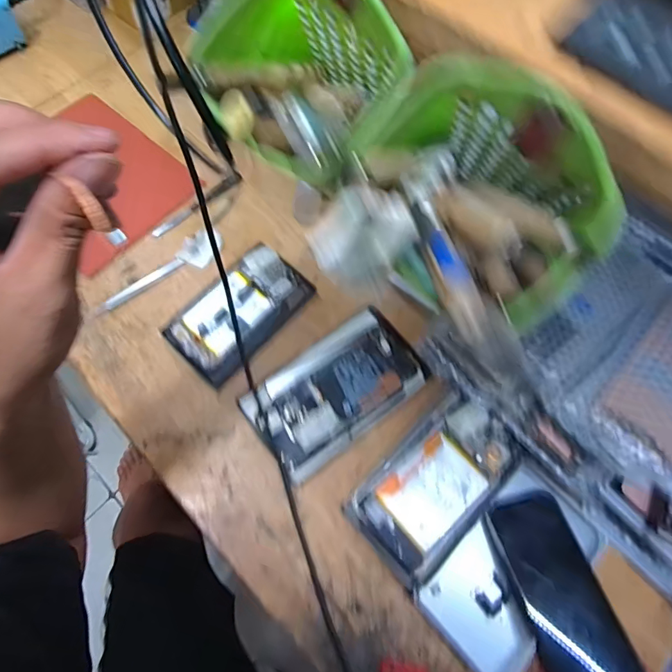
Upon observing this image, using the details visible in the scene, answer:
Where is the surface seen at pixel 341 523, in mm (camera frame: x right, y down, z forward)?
(0, 184, 490)

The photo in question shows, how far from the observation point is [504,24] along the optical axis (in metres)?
0.19

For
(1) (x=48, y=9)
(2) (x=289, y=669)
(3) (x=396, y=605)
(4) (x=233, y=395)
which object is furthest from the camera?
(2) (x=289, y=669)

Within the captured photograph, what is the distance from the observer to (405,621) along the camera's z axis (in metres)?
0.47

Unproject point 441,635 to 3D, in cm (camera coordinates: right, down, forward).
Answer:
(8.8, 26.7, 46.8)

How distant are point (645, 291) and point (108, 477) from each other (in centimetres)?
108.1

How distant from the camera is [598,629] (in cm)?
46.7

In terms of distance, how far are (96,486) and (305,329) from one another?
0.81 m

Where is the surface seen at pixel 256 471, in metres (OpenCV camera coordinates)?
(-0.088, 0.139, 0.495)

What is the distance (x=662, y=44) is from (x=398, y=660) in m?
0.48

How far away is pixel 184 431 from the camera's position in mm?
490

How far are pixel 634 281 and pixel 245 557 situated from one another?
0.44 meters

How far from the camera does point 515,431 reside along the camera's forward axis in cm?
49.8

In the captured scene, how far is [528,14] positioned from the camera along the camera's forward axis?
191 millimetres

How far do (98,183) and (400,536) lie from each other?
401mm

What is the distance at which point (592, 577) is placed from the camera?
49.1 centimetres

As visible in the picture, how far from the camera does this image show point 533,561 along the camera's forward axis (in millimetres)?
489

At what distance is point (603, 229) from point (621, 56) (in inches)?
2.58

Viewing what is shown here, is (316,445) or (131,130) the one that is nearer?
(316,445)

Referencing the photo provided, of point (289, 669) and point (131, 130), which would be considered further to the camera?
point (289, 669)

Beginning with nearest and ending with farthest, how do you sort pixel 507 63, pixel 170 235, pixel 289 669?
1. pixel 507 63
2. pixel 170 235
3. pixel 289 669

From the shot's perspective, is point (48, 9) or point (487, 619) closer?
point (487, 619)

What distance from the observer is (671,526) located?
473 mm
